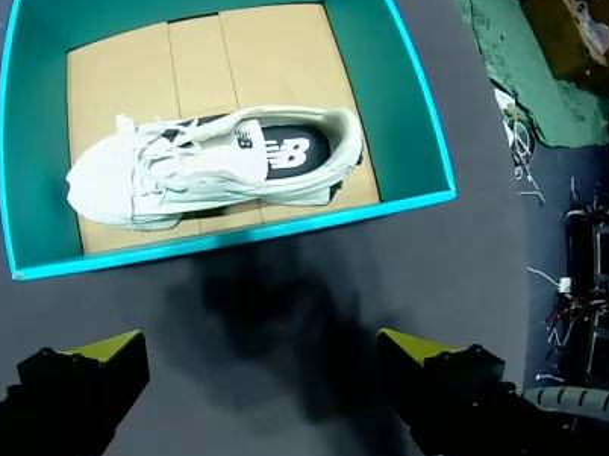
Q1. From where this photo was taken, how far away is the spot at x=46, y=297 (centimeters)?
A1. Somewhere near 29.3 centimeters.

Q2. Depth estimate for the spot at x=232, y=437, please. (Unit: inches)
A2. About 13.5 inches.

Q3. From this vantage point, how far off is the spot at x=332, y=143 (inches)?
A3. Roughly 11.9 inches.

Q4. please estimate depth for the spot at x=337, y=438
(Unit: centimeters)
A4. About 37.3 centimeters.

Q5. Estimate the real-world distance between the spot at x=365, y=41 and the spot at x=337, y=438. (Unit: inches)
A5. Best guess: 19.5 inches.

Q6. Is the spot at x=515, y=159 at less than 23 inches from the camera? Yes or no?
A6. no

